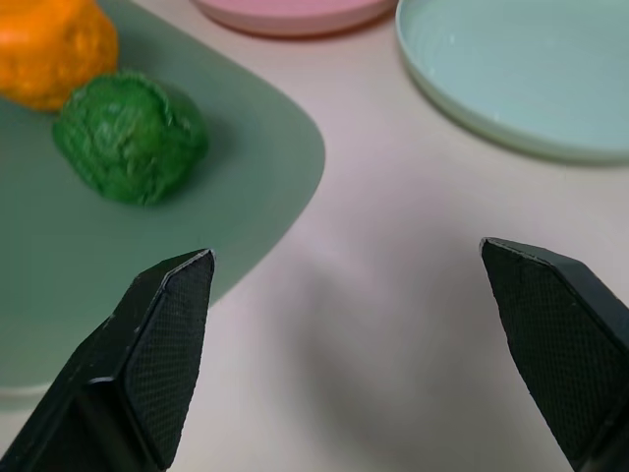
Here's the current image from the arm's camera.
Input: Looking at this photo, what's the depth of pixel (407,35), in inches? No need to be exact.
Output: About 10 inches.
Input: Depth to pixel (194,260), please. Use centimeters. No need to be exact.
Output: About 9 centimeters.
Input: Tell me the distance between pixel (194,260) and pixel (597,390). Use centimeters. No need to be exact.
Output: About 8 centimeters.
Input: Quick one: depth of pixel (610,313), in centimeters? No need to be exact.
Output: About 6 centimeters.
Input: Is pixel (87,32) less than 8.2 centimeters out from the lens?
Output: No.
